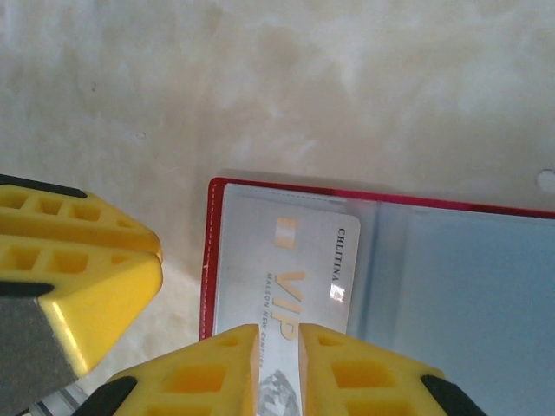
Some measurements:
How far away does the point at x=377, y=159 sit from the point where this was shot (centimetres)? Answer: About 11.8 cm.
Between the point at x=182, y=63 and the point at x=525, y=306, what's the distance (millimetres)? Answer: I'd say 169 mm.
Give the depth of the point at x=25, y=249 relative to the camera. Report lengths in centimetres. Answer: The camera is 9.9 cm from the point at x=25, y=249.
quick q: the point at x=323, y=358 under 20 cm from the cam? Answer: yes
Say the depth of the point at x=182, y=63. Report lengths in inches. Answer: Somewhere near 6.6 in.
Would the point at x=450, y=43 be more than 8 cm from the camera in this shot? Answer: yes
